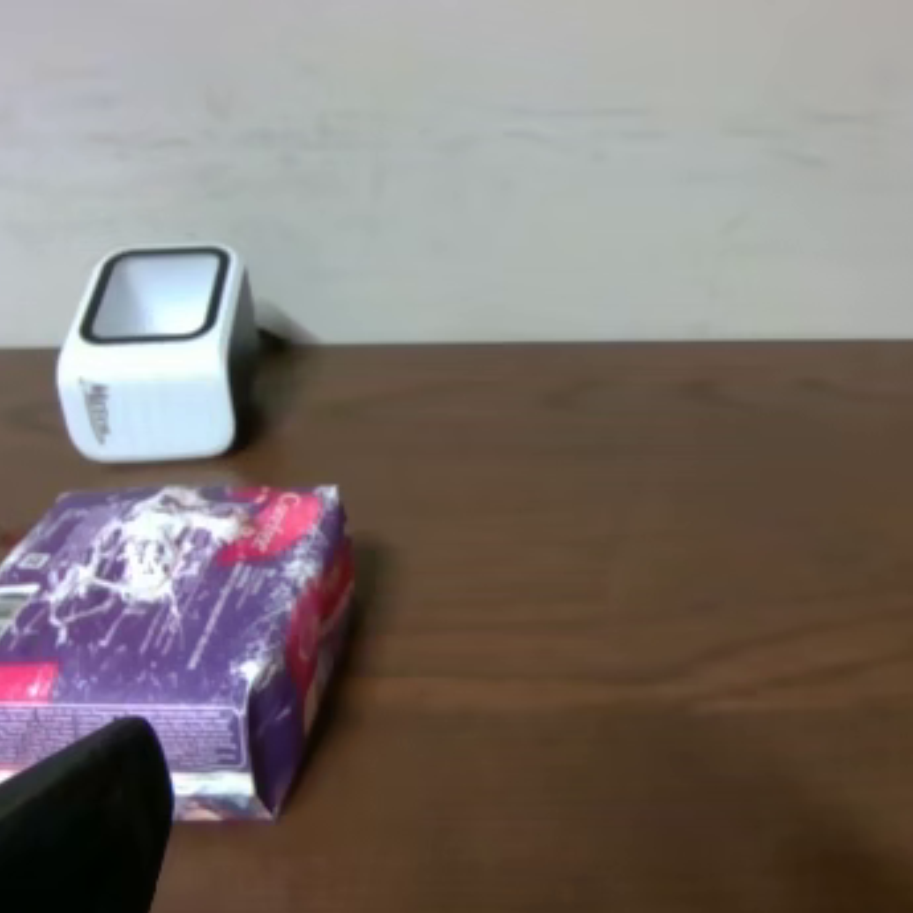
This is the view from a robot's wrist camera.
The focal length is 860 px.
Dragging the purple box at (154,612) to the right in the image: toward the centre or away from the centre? Toward the centre.
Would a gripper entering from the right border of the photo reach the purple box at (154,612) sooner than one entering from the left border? No.
